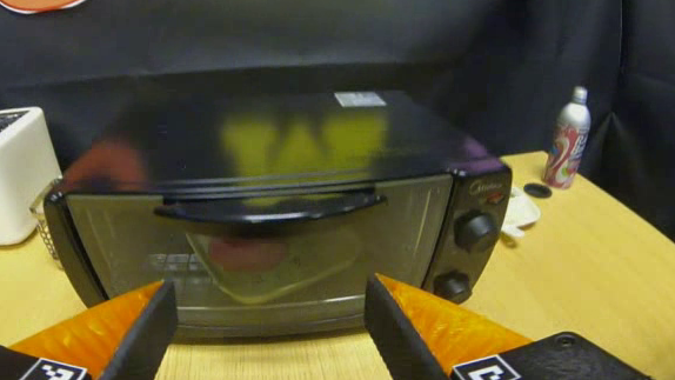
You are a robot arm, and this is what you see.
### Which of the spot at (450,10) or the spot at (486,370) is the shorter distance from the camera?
the spot at (486,370)

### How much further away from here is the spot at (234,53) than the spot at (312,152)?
around 0.299 m

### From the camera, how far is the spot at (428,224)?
around 0.253 m

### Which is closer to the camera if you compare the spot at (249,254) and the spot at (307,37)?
the spot at (249,254)

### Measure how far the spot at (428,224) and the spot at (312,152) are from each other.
around 0.098 m

